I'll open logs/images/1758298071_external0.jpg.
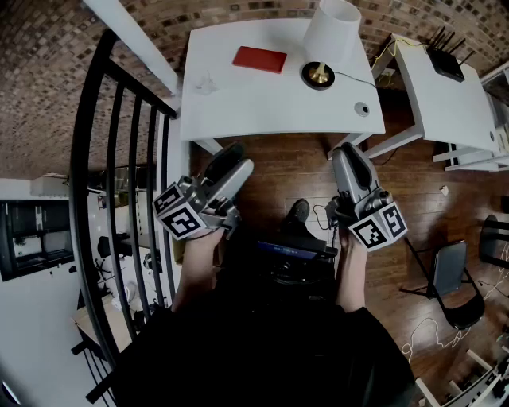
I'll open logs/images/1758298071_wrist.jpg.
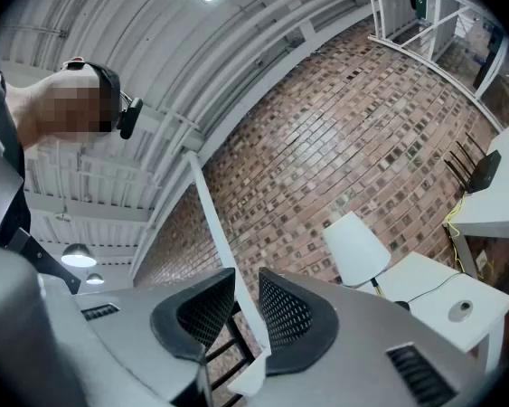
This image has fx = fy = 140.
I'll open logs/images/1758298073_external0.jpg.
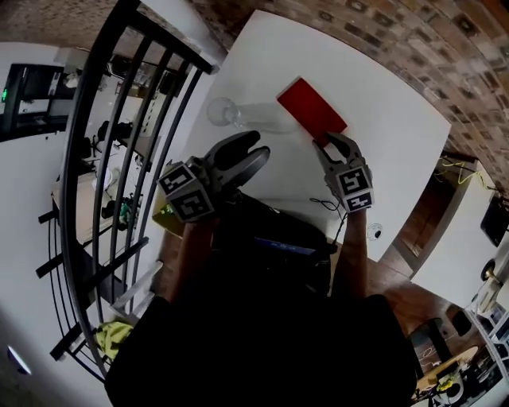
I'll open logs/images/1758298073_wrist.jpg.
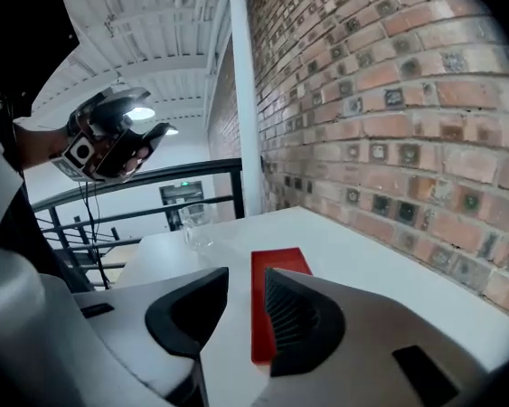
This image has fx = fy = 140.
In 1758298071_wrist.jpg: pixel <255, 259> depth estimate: 101cm
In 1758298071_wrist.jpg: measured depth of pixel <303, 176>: 88cm
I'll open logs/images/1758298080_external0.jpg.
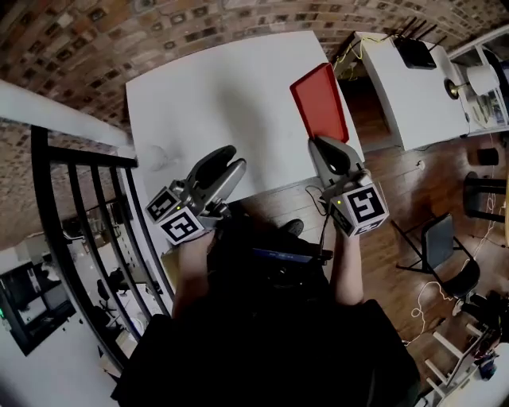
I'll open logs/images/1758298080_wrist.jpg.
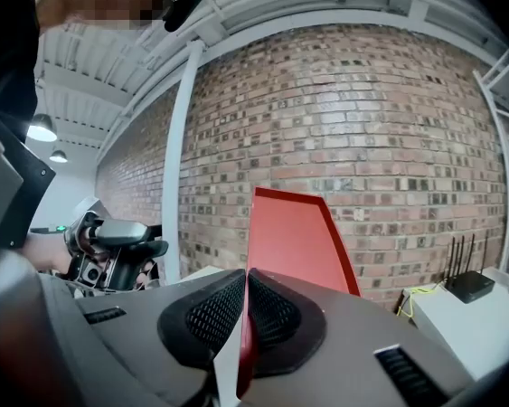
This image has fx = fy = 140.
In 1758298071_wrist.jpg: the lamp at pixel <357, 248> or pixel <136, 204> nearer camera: The lamp at pixel <357, 248>
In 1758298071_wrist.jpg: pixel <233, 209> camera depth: 121cm
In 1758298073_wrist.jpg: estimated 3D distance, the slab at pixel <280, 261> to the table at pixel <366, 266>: 18cm
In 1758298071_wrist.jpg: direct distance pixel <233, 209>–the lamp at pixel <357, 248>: 101cm
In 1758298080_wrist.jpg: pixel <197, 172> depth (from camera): 86cm
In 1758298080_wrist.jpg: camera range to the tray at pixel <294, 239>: 15cm
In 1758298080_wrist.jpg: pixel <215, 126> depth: 81cm
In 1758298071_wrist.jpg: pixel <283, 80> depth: 105cm
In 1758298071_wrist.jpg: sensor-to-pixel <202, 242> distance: 141cm
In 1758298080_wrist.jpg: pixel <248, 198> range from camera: 71cm
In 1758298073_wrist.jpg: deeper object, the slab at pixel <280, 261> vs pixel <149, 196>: Pixel <149, 196>
